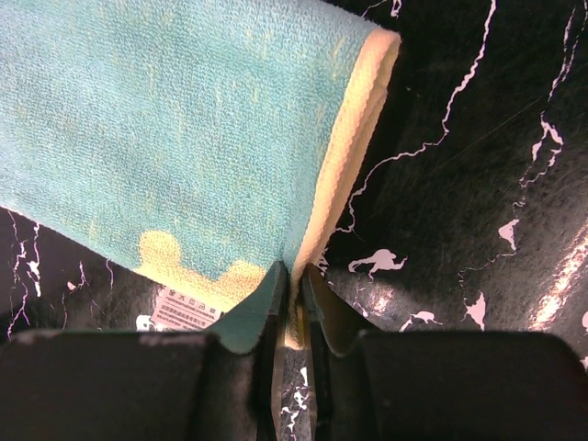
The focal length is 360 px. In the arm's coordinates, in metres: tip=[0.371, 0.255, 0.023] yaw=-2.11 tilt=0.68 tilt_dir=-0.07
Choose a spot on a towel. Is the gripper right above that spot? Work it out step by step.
Towel: pixel (186, 137)
Spot straight below the gripper: (293, 271)
Offset right in the picture ≈ -0.045 m
Offset up in the picture ≈ 0.054 m
Picture right, in the arm's axes = (cos(yaw), sin(yaw)) = (cos(-2.11), sin(-2.11)) = (-0.513, -0.858)
Picture up, in the arm's axes = (-sin(yaw), cos(yaw)) = (0.858, -0.513)
Move = offset right × picture right + offset up × picture up = -0.045 × (-0.513, -0.858) + 0.054 × (0.858, -0.513) = (0.069, 0.011) m
Goal = tip + move = (0.371, 0.255) + (0.069, 0.011) = (0.440, 0.266) m
Distance to move = √(0.069² + 0.011²) = 0.070 m
Lined up (within 0.02 m)? 0.070 ≥ 0.02, so no
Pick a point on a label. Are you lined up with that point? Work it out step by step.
Label: pixel (178, 311)
Spot straight below the gripper: (293, 271)
Offset right in the picture ≈ -0.074 m
Offset up in the picture ≈ -0.041 m
Picture right, in the arm's axes = (cos(yaw), sin(yaw)) = (cos(-2.11), sin(-2.11)) = (-0.513, -0.858)
Picture up, in the arm's axes = (-sin(yaw), cos(yaw)) = (0.858, -0.513)
Move = offset right × picture right + offset up × picture up = -0.074 × (-0.513, -0.858) + (-0.041) × (0.858, -0.513) = (0.003, 0.085) m
Goal = tip + move = (0.371, 0.255) + (0.003, 0.085) = (0.374, 0.340) m
Distance to move = √(0.003² + 0.085²) = 0.085 m
Lined up (within 0.02 m)? 0.085 ≥ 0.02, so no
